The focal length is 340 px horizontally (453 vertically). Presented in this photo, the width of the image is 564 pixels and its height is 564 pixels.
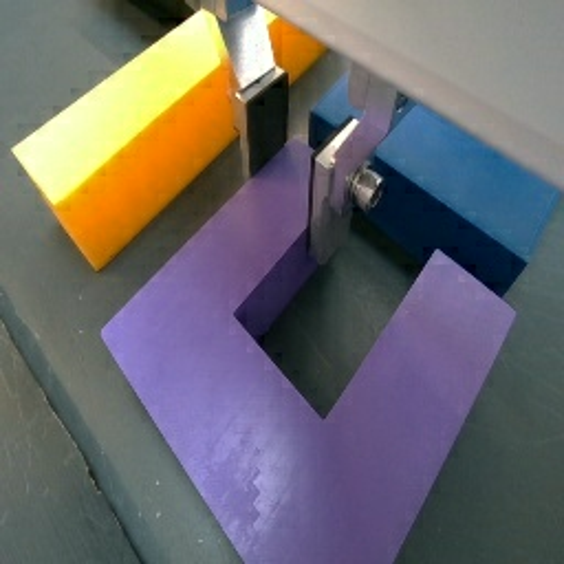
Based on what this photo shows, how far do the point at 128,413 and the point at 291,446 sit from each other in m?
0.068

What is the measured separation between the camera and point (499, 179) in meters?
0.137

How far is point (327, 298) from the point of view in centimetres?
15.2

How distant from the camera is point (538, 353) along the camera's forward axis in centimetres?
13.8

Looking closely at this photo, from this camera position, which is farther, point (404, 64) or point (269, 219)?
point (269, 219)

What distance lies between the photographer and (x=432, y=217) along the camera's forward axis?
13.9 cm

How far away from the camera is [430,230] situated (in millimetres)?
144

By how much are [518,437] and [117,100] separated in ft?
0.642

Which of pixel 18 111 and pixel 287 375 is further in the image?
pixel 18 111

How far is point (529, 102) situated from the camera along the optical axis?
0.055 metres

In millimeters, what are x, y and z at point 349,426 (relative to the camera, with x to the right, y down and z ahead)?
(23, 35, 109)

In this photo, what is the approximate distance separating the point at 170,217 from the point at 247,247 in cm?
5.6

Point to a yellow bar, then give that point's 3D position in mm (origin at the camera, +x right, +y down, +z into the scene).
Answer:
(133, 144), at (-62, -45, 148)

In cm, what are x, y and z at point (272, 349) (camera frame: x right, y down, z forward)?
(-0.2, 2.1, 14.3)

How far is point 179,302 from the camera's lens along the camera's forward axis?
13.1 centimetres

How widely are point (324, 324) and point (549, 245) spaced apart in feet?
0.364

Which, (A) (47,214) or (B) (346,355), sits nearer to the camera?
(B) (346,355)

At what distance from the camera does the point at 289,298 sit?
0.152 m

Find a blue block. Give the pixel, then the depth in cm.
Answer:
[452,188], 13.6 cm
